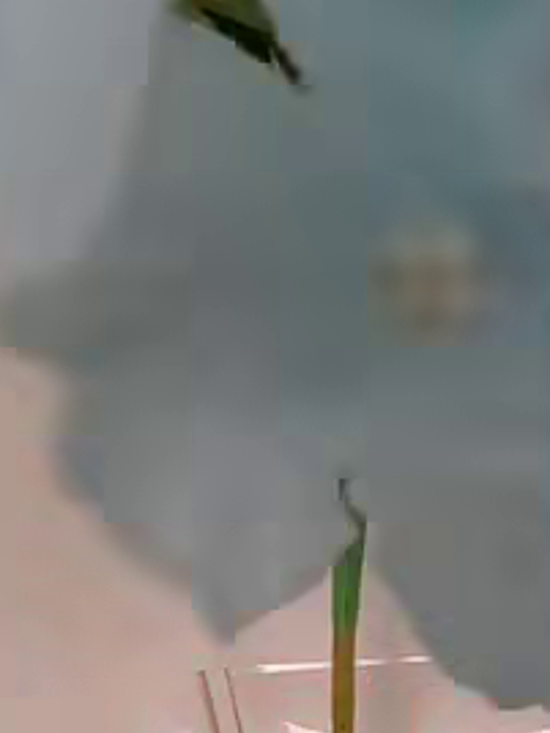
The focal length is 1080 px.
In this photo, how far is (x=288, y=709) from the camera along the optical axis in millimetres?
176

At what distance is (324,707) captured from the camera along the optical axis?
0.17 m

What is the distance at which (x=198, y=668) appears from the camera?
17.9 centimetres

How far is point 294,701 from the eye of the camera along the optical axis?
175mm

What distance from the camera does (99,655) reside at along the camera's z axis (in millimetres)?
184

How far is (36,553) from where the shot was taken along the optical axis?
0.18 meters
